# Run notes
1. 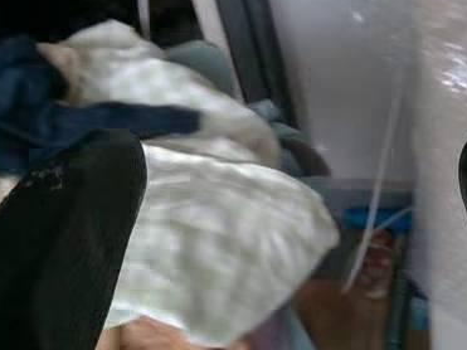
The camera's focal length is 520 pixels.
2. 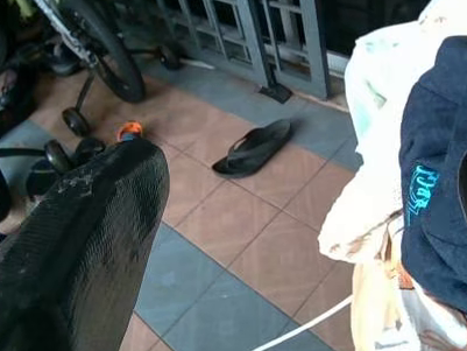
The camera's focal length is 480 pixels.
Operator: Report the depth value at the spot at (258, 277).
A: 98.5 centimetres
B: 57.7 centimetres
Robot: A
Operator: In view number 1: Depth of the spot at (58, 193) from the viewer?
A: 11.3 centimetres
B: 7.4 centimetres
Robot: B
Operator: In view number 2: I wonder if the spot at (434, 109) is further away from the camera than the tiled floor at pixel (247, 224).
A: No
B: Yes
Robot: A
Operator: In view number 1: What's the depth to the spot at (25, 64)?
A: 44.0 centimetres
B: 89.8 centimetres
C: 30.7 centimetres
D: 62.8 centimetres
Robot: A
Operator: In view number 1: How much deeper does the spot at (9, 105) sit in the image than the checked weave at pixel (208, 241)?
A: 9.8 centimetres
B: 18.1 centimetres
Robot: A
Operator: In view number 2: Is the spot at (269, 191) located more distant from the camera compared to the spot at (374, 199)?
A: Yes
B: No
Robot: A
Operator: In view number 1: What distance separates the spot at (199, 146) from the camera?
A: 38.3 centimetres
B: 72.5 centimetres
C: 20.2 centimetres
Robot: A
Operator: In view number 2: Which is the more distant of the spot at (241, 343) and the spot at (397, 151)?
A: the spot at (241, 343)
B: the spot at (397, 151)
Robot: A
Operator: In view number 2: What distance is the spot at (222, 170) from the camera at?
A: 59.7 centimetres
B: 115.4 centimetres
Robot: B
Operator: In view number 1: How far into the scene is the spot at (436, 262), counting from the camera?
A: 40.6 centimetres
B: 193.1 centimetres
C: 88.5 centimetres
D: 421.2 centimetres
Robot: A
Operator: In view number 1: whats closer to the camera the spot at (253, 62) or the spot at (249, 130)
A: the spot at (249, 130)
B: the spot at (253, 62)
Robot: A
